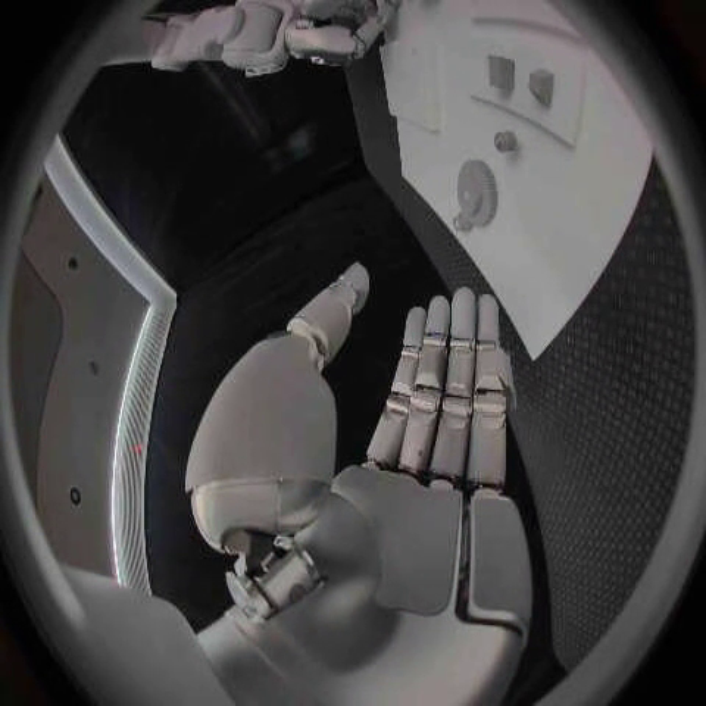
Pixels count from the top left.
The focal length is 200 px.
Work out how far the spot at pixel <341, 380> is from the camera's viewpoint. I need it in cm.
63.7 centimetres
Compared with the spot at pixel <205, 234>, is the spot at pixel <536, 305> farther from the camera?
no
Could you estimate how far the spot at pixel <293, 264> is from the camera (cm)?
93.9 centimetres
